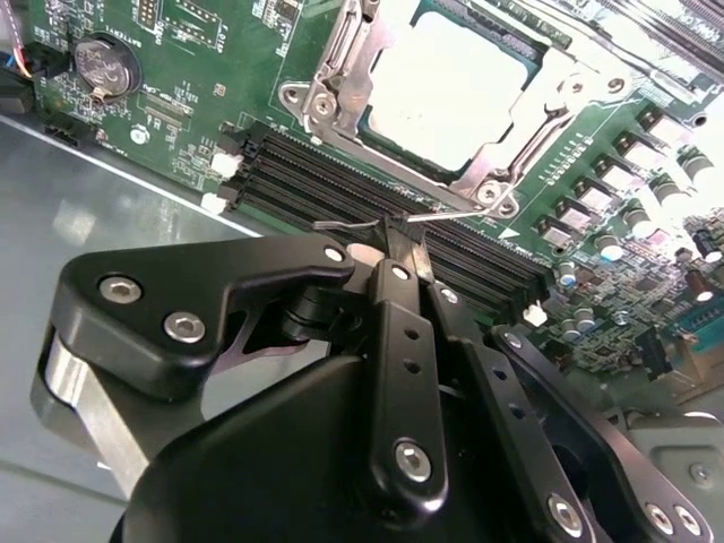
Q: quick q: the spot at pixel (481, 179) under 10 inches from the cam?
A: Yep
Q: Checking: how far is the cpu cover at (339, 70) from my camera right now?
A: Roughly 15 centimetres
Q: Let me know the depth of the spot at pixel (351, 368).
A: Roughly 9 centimetres
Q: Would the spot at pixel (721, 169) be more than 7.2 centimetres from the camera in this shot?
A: Yep
